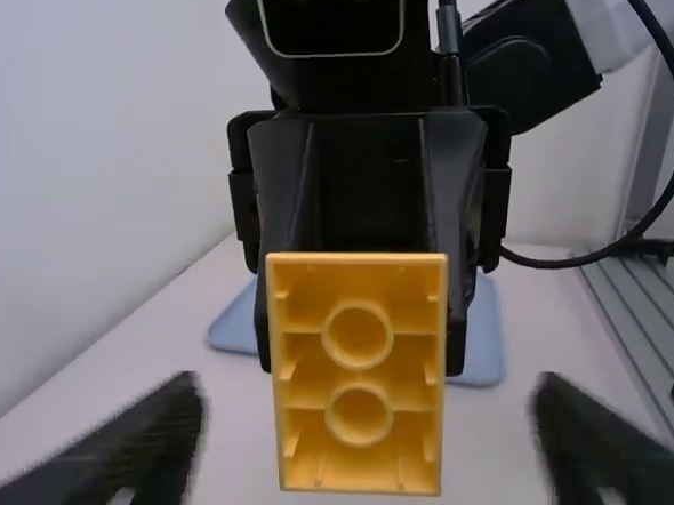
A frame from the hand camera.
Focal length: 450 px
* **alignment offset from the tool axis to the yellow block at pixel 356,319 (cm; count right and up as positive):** [-0.2, 2.2]
